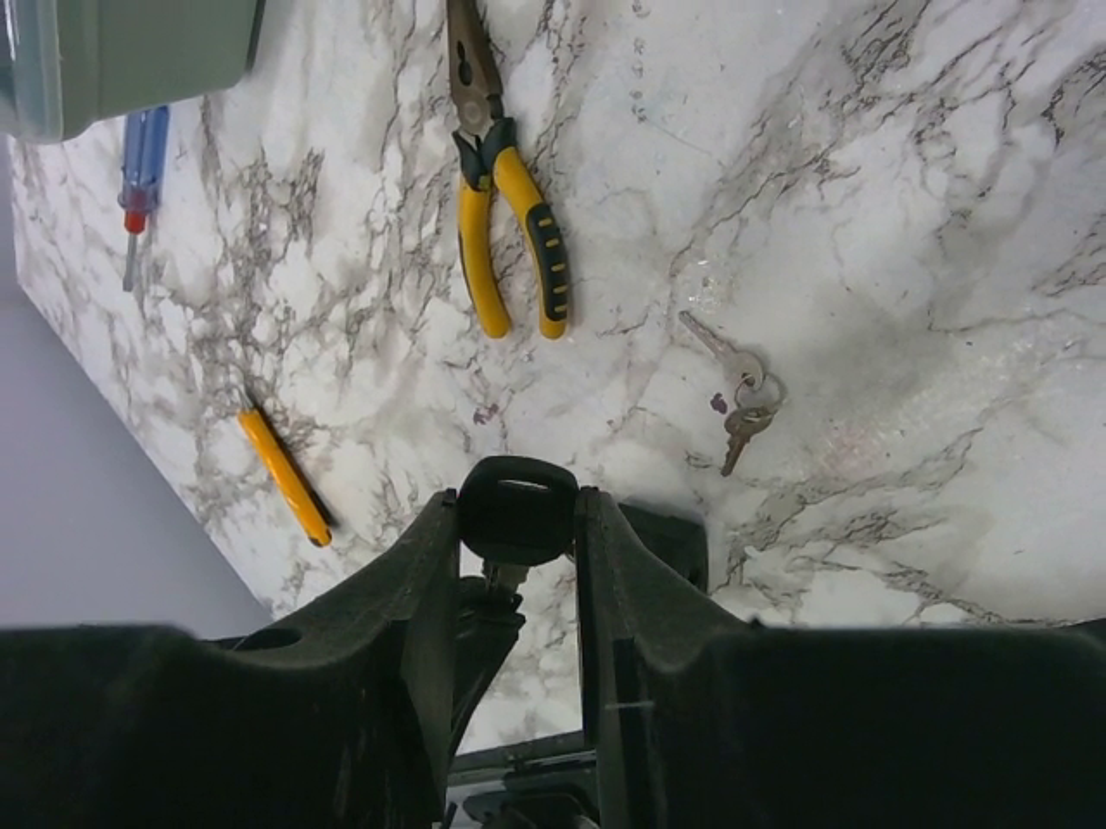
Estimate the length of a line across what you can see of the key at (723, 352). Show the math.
Physical size ≈ 4.4 cm
Edges: (683, 312), (759, 387)
Size in pixels = √((759 − 683)² + (387 − 312)²) = 107 px
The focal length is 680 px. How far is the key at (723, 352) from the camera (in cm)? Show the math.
Depth = focal length × physical size ÷ size in pixels = 680 × 4.4 ÷ 107 = 28.0 cm
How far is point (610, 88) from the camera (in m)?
0.260
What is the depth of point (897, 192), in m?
0.219
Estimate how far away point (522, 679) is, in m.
0.494
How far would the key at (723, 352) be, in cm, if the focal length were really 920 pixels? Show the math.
Depth = focal length × physical size ÷ size in pixels = 920 × 4.4 ÷ 107 = 37.8 cm
